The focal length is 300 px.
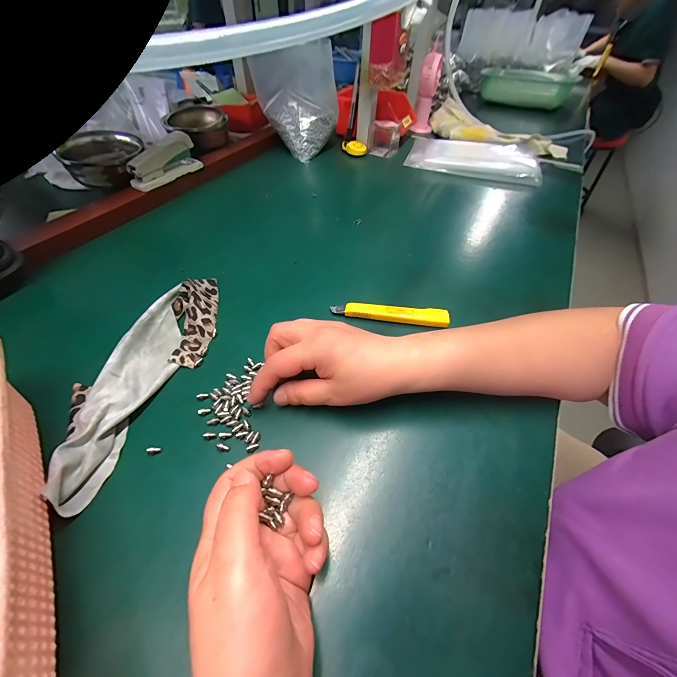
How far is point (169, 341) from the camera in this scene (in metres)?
0.317

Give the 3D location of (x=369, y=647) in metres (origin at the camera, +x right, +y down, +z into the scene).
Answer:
(0.018, 0.175, 0.173)

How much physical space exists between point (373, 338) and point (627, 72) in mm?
2125

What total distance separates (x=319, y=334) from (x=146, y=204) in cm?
45.2

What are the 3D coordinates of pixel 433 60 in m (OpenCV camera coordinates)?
(0.221, -0.647, 0.710)

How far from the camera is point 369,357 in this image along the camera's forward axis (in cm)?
23.7

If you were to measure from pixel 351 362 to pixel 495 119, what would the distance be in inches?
53.14

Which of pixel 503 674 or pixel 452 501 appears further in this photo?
pixel 452 501

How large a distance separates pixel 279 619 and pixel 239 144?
800 millimetres

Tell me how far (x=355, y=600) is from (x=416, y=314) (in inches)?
9.95

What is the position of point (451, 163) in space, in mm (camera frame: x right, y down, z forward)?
(227, -352, 613)

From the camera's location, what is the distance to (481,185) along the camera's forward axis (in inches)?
23.21

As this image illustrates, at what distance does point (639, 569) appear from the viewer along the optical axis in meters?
0.177

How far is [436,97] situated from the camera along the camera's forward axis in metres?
0.869

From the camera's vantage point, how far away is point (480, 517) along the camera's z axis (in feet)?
0.702

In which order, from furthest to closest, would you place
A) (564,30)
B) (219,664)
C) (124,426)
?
1. (564,30)
2. (124,426)
3. (219,664)

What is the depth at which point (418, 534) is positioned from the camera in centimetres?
20.9

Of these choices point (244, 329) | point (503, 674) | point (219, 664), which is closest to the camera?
point (219, 664)

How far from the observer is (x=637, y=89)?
1491mm

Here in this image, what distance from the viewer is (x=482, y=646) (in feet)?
0.565

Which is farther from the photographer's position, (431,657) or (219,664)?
(431,657)

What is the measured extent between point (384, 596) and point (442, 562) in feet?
0.141

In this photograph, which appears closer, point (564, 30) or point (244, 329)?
point (244, 329)
